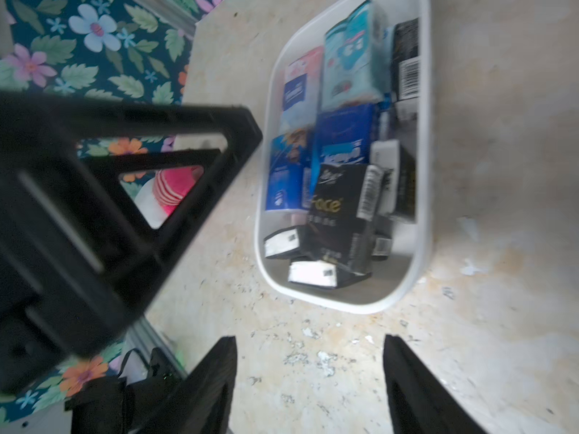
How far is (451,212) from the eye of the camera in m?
0.19

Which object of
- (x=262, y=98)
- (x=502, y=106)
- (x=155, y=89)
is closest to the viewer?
(x=502, y=106)

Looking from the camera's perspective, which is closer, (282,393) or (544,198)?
(544,198)

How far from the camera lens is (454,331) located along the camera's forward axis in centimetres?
17.7

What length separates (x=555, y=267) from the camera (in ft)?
0.48

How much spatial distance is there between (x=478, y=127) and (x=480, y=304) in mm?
124

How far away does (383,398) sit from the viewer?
0.21m

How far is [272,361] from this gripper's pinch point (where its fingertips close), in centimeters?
23.3

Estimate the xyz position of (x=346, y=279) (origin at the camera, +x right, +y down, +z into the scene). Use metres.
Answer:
(0.044, 0.043, 0.181)

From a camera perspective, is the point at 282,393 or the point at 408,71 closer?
the point at 408,71

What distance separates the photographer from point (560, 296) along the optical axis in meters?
0.14

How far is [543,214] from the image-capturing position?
151 mm

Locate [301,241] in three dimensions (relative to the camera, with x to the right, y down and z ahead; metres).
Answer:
(0.011, 0.018, 0.192)

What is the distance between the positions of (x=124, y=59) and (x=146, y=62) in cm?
4.7

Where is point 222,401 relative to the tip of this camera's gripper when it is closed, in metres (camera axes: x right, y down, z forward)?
(-0.028, 0.010, -0.010)

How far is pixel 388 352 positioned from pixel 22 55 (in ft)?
2.47

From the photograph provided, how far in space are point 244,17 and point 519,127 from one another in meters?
0.48

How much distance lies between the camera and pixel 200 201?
0.09 meters

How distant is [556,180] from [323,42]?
8.17 inches

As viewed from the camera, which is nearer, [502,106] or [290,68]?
[502,106]

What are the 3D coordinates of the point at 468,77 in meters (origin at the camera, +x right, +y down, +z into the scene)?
(0.145, -0.106, 0.190)

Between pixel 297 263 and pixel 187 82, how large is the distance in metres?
0.63

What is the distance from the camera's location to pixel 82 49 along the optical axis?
53.6 centimetres

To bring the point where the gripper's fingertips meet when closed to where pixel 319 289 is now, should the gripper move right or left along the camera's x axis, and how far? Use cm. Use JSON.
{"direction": "right", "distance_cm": 2.0}

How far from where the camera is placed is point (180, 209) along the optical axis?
9.0 cm

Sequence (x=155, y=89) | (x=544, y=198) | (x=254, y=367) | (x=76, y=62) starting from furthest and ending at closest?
(x=155, y=89), (x=76, y=62), (x=254, y=367), (x=544, y=198)

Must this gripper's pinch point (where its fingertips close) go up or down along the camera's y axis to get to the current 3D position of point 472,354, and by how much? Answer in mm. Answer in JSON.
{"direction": "down", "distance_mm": 42}
